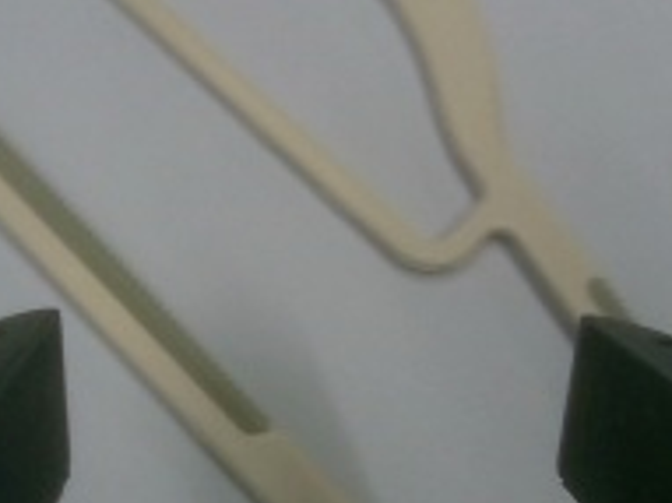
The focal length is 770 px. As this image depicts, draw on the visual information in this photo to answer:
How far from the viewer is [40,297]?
152 mm

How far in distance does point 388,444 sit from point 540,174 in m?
0.07

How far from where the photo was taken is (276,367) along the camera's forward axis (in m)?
0.16

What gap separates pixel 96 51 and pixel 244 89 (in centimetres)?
3.6

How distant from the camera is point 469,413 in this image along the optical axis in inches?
6.35

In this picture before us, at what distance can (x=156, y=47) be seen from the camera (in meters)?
0.18

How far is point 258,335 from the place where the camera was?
0.16 m

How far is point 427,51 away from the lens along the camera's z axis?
19.0 cm

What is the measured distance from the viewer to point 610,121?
0.642ft

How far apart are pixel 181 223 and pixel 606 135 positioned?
104 millimetres

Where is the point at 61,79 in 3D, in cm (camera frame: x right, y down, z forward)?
(-6.3, -3.9, 17.1)

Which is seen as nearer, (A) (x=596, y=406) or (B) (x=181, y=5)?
(A) (x=596, y=406)

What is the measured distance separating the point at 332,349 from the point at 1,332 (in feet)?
0.28

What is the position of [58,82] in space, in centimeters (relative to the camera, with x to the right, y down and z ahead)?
(-6.3, -3.9, 17.1)

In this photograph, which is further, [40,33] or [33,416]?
[40,33]

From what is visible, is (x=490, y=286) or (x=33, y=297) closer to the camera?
(x=33, y=297)

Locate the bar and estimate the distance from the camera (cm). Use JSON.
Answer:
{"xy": [82, 290], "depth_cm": 15.3}

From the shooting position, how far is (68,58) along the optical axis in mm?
174
